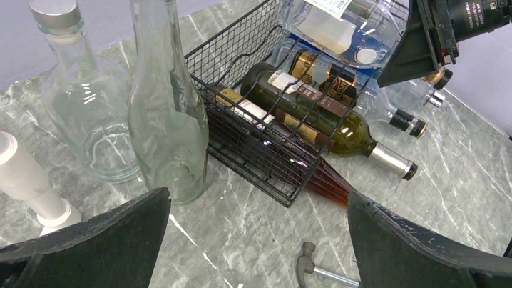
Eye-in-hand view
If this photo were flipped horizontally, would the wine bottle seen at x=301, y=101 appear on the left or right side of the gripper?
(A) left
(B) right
A
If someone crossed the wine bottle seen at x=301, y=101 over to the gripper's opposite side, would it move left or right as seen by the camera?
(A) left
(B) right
A
